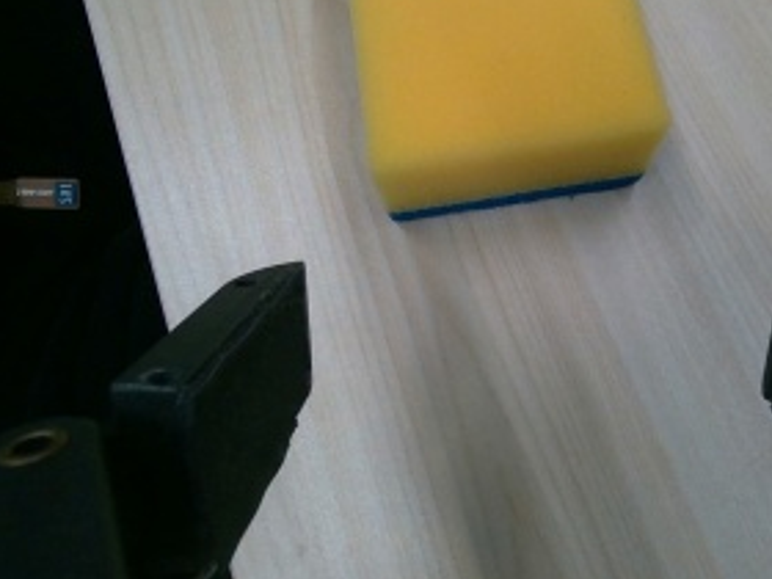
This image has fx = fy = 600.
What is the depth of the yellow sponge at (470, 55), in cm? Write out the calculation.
Real size ≈ 6.8 cm
Edge pixels: (360, 72), (644, 31)
Size in the image = sqrt((644 - 360)^2 + (72 - 31)^2) = 287 px
Distance = focal length * real size / size in the image = 600 * 6.8 / 287 = 14.2 cm
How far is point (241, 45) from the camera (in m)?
0.18
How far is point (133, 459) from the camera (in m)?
0.06
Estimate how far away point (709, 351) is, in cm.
15.4
